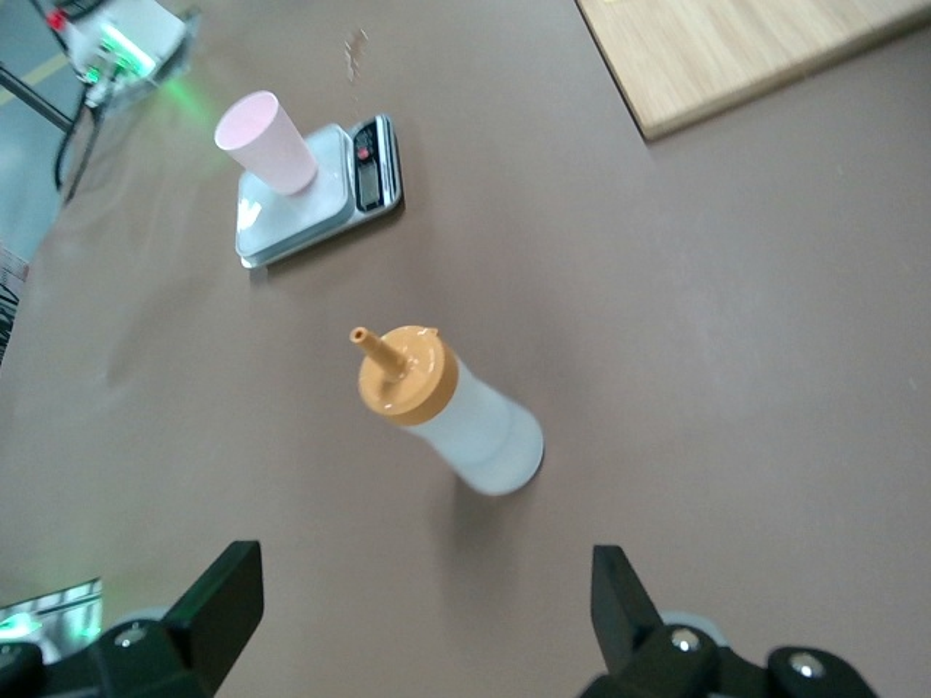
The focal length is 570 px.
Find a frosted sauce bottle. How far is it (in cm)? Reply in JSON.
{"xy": [415, 381], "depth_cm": 29.3}
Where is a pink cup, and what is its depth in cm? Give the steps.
Pixel: (256, 131)
Edges: (246, 168), (292, 122)
Size in the image = √((292 − 246)² + (168 − 122)²) = 65 px
Physical size ≈ 6.6 cm
Depth = focal length × physical size ÷ size in the image = 570 × 6.6 ÷ 65 = 57.9 cm
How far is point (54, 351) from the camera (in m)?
0.747
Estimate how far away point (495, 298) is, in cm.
49.6
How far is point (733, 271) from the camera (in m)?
0.419
